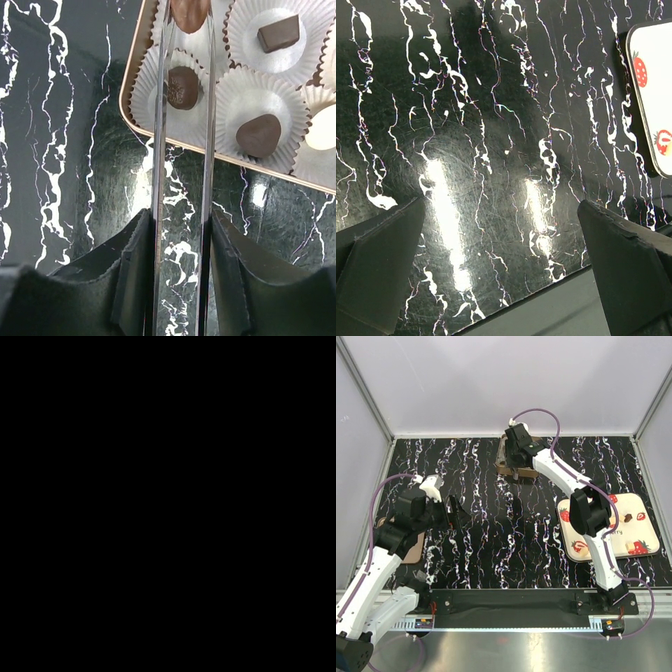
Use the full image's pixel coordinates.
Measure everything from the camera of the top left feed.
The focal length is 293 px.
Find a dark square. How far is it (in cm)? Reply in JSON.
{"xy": [278, 34], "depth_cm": 20.2}
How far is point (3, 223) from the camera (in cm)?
29.5
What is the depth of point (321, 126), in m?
0.21
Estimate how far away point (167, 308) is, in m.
0.27
